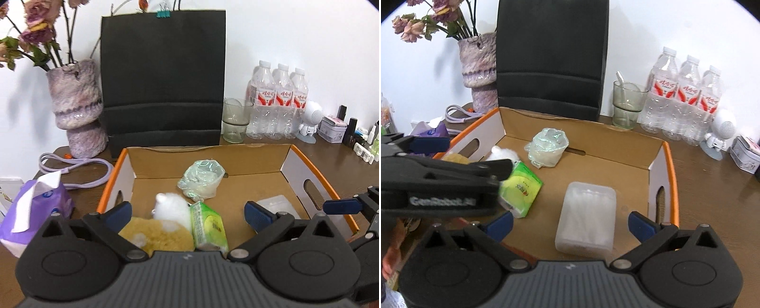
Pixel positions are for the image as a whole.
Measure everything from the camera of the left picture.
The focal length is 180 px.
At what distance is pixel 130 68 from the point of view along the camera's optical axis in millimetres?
297

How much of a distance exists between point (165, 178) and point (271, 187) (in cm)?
20.7

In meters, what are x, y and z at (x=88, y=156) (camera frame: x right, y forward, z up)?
(-0.249, 0.389, 0.007)

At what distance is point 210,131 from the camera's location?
0.382m

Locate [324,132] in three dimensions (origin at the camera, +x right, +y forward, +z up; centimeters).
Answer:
(50.0, 50.4, 10.1)

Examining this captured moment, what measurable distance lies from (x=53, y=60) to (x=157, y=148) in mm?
302

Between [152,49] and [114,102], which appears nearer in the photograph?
[152,49]

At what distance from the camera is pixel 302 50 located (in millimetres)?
379

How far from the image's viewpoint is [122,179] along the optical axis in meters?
0.261

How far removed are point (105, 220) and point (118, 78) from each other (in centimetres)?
29.7

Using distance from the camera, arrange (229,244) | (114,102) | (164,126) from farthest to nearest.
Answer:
(164,126)
(114,102)
(229,244)

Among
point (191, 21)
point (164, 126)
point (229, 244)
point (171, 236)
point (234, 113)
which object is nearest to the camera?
point (171, 236)

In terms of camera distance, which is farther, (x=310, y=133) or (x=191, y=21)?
(x=310, y=133)

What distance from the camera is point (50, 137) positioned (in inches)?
17.85

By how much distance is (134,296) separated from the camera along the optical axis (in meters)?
0.038

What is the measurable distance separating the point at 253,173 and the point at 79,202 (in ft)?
1.137

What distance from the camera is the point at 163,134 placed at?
376 mm

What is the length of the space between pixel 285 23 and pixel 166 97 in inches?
16.28

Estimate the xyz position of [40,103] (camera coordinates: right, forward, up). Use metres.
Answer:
(-0.462, 0.389, 0.175)

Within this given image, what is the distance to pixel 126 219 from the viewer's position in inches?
4.92

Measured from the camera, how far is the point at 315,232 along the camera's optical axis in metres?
0.070

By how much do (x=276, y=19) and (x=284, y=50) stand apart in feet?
0.325

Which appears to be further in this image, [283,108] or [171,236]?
[283,108]
